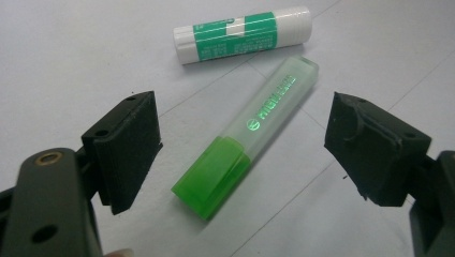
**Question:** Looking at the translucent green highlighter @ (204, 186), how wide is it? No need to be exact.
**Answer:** It's about 2 centimetres across.

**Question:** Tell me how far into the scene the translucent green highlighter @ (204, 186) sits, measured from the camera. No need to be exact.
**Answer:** Around 12 centimetres.

